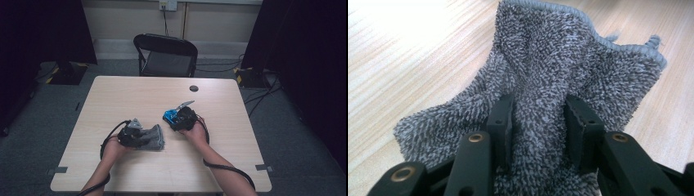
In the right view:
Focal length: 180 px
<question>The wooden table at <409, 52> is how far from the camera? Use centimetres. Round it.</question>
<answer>13 centimetres</answer>
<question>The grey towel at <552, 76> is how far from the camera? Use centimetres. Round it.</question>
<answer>10 centimetres</answer>
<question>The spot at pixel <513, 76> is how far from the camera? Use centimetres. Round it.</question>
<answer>11 centimetres</answer>
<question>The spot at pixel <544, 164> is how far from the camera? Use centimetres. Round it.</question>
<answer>8 centimetres</answer>
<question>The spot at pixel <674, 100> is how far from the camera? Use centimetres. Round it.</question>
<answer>13 centimetres</answer>
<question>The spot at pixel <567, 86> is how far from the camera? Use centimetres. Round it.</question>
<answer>10 centimetres</answer>
